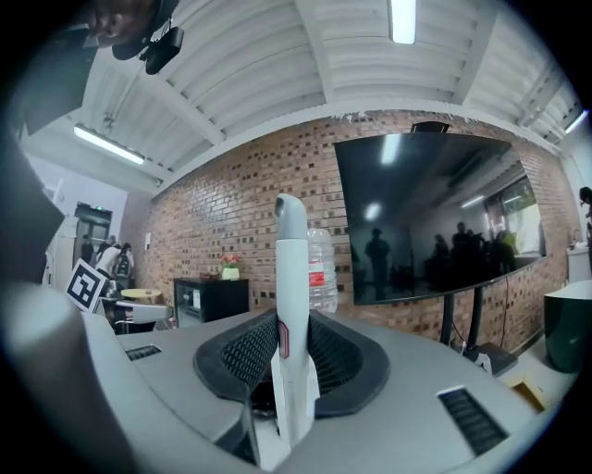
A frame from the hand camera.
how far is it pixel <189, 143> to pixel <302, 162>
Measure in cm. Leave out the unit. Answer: 206.9
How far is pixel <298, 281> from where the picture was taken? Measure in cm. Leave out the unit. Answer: 8.9
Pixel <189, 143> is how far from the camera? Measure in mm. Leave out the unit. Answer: 1709
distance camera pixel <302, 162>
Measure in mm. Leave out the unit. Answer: 1128
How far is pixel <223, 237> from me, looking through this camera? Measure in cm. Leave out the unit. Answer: 125.7
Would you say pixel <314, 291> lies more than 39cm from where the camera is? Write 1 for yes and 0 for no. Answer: 1
